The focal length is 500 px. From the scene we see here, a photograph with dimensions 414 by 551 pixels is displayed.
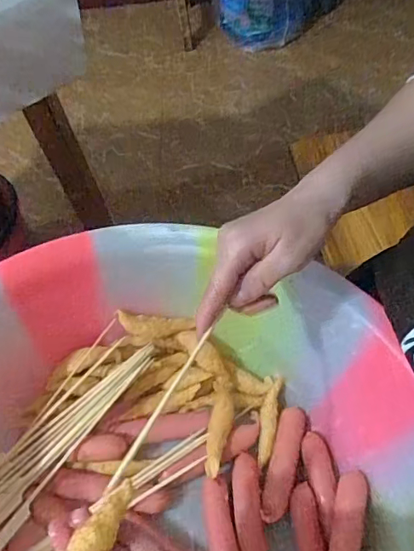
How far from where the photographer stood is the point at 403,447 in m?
0.405

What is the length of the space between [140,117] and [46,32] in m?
1.008

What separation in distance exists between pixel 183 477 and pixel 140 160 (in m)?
0.996

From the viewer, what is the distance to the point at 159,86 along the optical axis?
1.403 meters

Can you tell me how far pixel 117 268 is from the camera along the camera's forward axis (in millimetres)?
435

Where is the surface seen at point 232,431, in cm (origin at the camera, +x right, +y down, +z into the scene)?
(2.4, 14.6, 47.9)

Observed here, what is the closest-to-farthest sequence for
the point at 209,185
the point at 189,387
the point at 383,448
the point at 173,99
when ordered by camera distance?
the point at 383,448 → the point at 189,387 → the point at 209,185 → the point at 173,99

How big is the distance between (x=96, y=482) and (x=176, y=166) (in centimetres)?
99.7

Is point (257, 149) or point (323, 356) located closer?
point (323, 356)

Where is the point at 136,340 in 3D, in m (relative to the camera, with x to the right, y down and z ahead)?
(-0.069, 0.062, 0.488)

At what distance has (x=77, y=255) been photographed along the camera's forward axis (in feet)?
1.389

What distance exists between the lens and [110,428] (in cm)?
48.2

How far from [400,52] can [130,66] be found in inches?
30.16

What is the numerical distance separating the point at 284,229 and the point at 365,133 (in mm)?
133

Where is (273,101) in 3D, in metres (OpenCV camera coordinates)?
(0.186, -0.492, 1.375)

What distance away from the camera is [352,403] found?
44.8cm

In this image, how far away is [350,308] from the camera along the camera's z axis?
40.8cm

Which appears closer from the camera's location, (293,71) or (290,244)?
(290,244)

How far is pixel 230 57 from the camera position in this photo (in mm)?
1394

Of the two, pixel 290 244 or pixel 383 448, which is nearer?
pixel 290 244

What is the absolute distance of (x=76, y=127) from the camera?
54.37 inches

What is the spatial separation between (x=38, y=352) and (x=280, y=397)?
23.8 cm

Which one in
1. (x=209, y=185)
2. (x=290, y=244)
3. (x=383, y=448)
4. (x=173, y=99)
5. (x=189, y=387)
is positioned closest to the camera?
(x=290, y=244)
